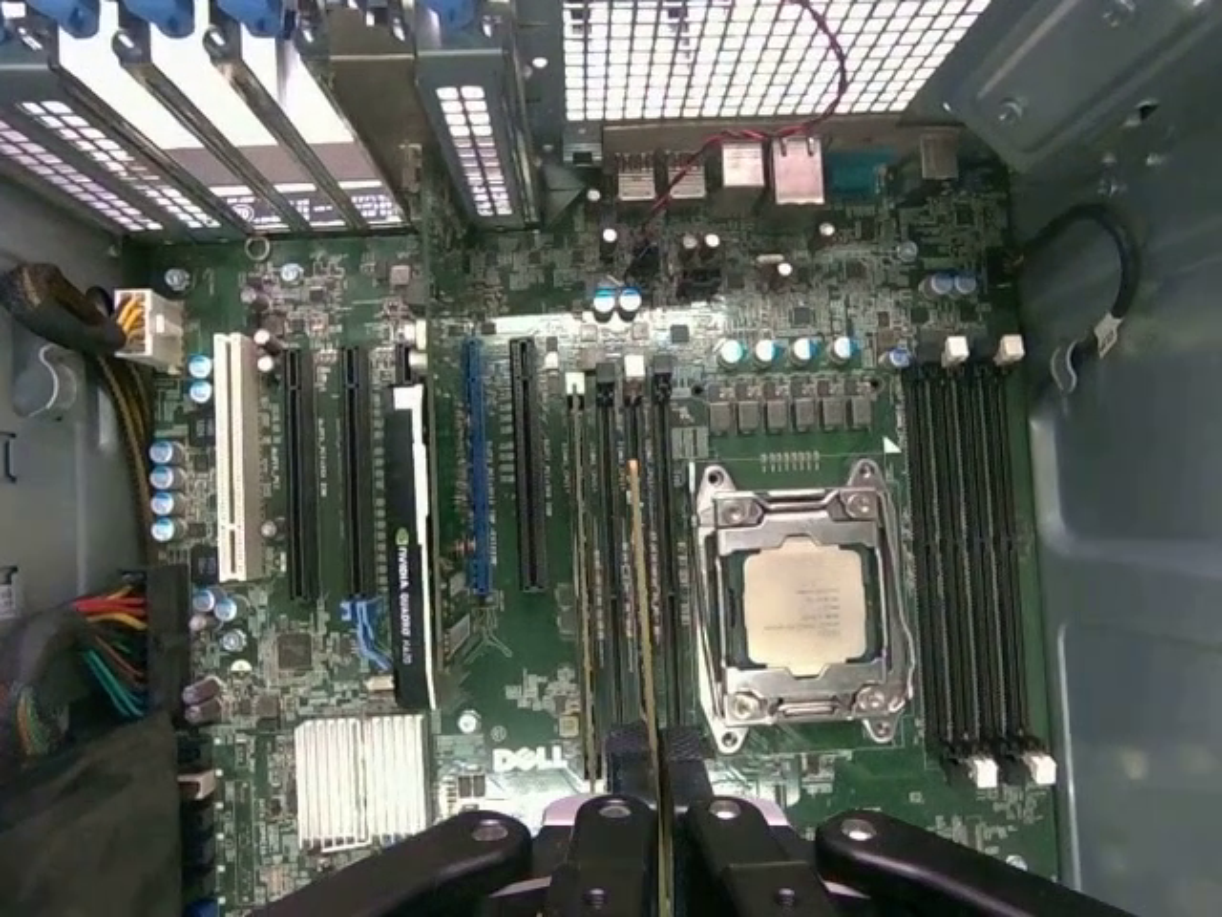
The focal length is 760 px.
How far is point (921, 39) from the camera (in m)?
0.21
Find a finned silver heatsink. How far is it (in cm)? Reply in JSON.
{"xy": [363, 768], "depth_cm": 25.9}
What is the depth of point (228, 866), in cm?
26.5
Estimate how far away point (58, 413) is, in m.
0.23
